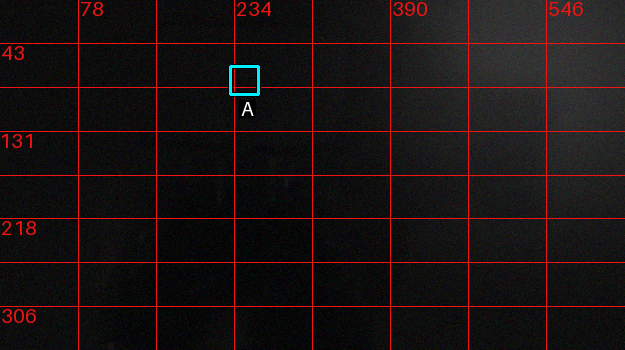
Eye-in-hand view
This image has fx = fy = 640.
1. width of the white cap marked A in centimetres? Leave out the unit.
2.6
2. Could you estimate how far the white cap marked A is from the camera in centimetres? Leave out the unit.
13.0
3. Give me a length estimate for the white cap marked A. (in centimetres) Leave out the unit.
4.0
